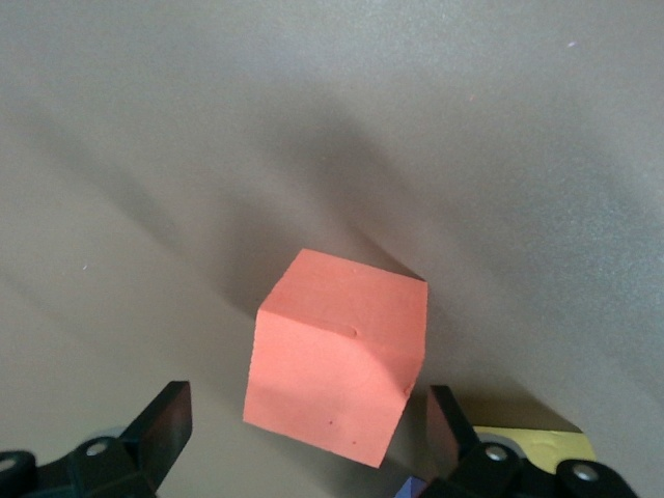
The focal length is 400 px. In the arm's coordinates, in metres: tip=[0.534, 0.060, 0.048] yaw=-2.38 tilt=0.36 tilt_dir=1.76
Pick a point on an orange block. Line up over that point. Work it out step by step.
Orange block: at (337, 358)
Where the gripper would land: (310, 405)
Offset right in the image ≈ 0.013 m
Offset up in the image ≈ 0.028 m
Image right, in the arm's axes = (cos(yaw), sin(yaw)) = (cos(-2.38), sin(-2.38)) = (-0.724, -0.690)
Image up, in the arm's axes = (-sin(yaw), cos(yaw)) = (0.690, -0.724)
Move = offset right × image right + offset up × image up = 0.013 × (-0.724, -0.690) + 0.028 × (0.690, -0.724) = (0.010, -0.029) m
Goal = tip + move = (0.534, 0.060) + (0.010, -0.029) = (0.544, 0.031) m
Length of the move = √(0.010² + (-0.029)²) = 0.031 m
Lined up to begin with (within 0.02 m)? 0.031 ≥ 0.02, so no
